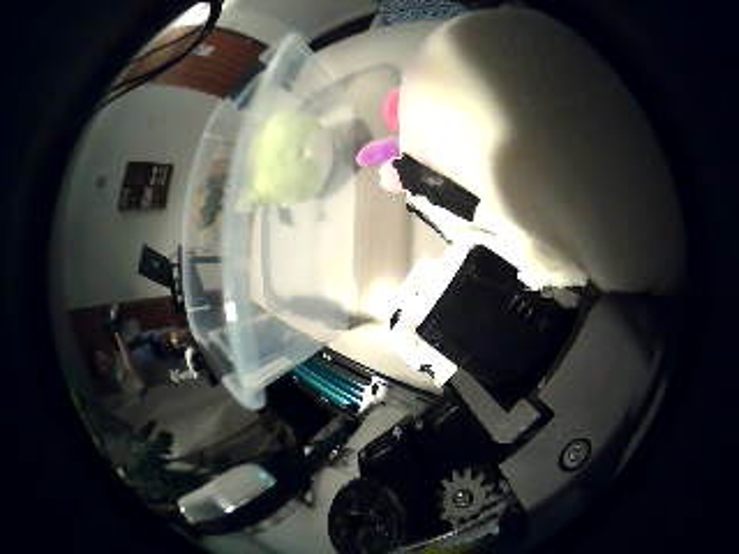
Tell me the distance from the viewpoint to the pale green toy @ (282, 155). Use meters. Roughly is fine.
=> 0.12 m
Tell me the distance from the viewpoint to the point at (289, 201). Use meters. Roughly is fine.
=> 0.13 m
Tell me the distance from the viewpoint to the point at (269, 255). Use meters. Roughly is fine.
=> 0.12 m
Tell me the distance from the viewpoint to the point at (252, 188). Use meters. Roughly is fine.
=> 0.10 m
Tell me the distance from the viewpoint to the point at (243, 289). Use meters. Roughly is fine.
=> 0.10 m
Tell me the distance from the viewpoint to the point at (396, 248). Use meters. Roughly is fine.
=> 0.23 m
